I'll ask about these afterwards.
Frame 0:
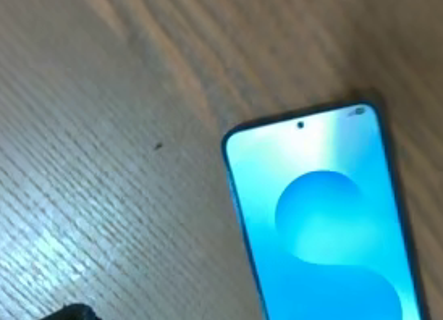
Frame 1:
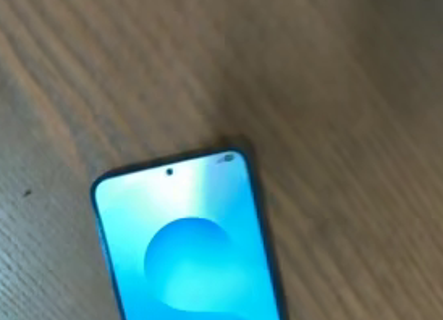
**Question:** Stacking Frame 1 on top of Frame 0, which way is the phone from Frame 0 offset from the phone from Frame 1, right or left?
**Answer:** right

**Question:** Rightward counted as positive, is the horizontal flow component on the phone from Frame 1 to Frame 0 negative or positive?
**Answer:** positive

